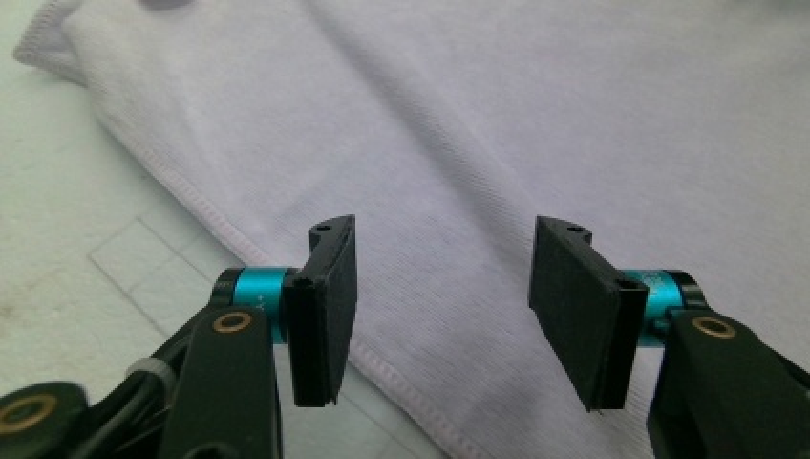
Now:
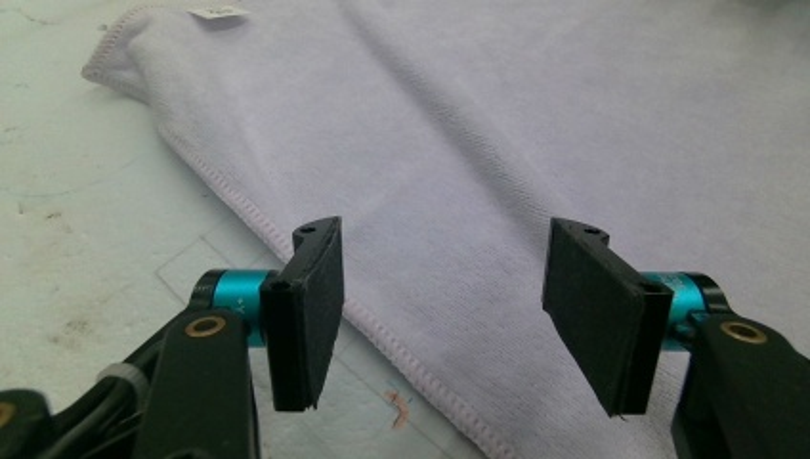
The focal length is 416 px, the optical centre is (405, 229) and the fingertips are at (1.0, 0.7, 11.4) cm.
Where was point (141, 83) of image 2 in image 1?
[76, 64]
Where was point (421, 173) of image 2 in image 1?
[365, 146]
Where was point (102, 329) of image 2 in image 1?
[28, 314]
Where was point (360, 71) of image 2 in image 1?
[308, 48]
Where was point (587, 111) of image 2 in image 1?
[537, 82]
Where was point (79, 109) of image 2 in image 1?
[12, 94]
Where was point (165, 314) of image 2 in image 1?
[95, 297]
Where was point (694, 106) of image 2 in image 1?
[645, 73]
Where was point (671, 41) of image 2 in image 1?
[625, 10]
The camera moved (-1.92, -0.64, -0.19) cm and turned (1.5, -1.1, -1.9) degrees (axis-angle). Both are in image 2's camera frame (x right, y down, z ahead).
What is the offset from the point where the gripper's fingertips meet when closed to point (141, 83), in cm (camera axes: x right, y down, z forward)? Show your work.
In image 1: (76, 64)
Lens distortion: small
Corrected for the turn = (76, 64) rotated by (-1.5, 1.1, 1.9) degrees = (97, 68)
Parallax in x = 97 - 141 = -44 px
Pixels from centre = 97 - 405 = -308 px
Depth = (focal length * move right - pixels from centre * move ahead) / parallax = (416 * (-1.92) - (-308) * (-0.19)) / (-44) = (-798.72 - 58.52) / (-44) = -857.24 / (-44) = 19.5 cm
Right of the camera = (x - centre x) * depth / focal length = (141 - 405) * 19.5 / 416 = -12.4 cm
Down from the camera = (y - centre y) * depth / focal length = (83 - 229) * 19.5 / 416 = -6.8 cm
Offset = (right, down, depth) - fingertips = (-12.4, -6.8, 19.5) - (1.0, 0.7, 11.4) = (-13.4, -7.5, 8.1) cm
Would closing now pinch that exact spot? no
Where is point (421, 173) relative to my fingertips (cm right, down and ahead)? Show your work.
In image 1: (365, 146)
Lens distortion: small
Corrected for the turn = (365, 146) rotated by (-1.5, 1.1, 1.9) degrees = (376, 156)
Parallax in x = 376 - 421 = -45 px
Pixels from centre = 376 - 405 = -29 px
Depth = (focal length * move right - pixels from centre * move ahead) / parallax = (416 * (-1.92) - (-29) * (-0.19)) / (-45) = (-798.72 - 5.51) / (-45) = -804.23 / (-45) = 17.9 cm
Right of the camera = (x - centre x) * depth / focal length = (421 - 405) * 17.9 / 416 = 0.7 cm
Down from the camera = (y - centre y) * depth / focal length = (173 - 229) * 17.9 / 416 = -2.4 cm
Offset = (right, down, depth) - fingertips = (0.7, -2.4, 17.9) - (1.0, 0.7, 11.4) = (-0.3, -3.1, 6.5) cm
Would closing now pinch that exact spot? no
